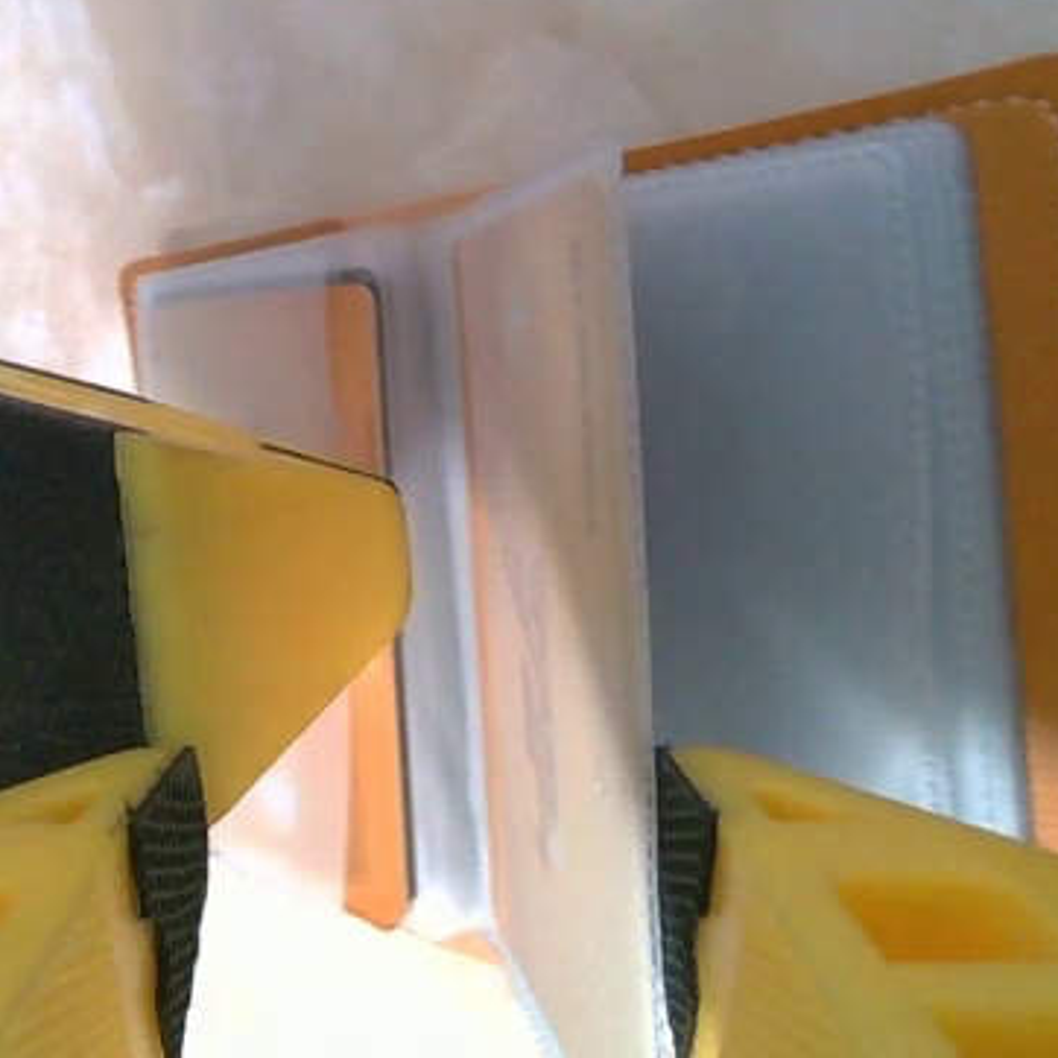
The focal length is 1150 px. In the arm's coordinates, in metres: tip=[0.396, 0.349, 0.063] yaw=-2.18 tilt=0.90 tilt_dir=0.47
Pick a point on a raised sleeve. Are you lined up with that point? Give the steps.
Raised sleeve: at (550, 591)
Going straight down, the gripper lands at: (696, 691)
Error right in the picture ≈ -0.010 m
Error up in the picture ≈ 0.010 m
Picture right, in the arm's axes = (cos(yaw), sin(yaw)) = (cos(-2.18), sin(-2.18)) = (-0.572, -0.820)
Picture up, in the arm's axes = (-sin(yaw), cos(yaw)) = (0.820, -0.572)
Move = error right × picture right + error up × picture up = -0.010 × (-0.572, -0.820) + 0.010 × (0.820, -0.572) = (0.014, 0.002) m
Target = tip + move = (0.396, 0.349) + (0.014, 0.002) = (0.410, 0.351) m
Distance to move = √(0.014² + 0.002²) = 0.014 m
Lined up (within 0.02 m)? 0.014 < 0.02, so yes
